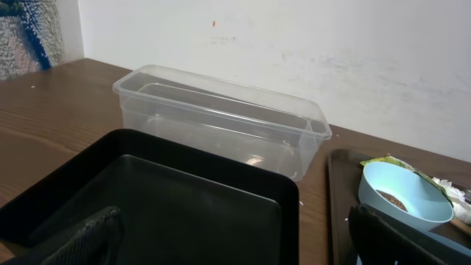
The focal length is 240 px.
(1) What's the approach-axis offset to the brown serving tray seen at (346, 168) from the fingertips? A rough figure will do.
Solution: 30 centimetres
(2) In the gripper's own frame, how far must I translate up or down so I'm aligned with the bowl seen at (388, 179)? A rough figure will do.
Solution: Down by 17 centimetres
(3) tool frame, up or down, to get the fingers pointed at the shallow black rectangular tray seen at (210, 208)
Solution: Down
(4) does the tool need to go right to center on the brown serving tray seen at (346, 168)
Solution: Yes
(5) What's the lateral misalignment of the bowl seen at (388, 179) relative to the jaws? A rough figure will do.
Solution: Right by 25 centimetres
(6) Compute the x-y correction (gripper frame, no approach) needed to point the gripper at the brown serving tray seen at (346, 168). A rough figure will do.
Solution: Right by 20 centimetres, then down by 18 centimetres
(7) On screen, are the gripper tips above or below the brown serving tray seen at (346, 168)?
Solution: Below
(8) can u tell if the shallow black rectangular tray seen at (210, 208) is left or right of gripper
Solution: Left
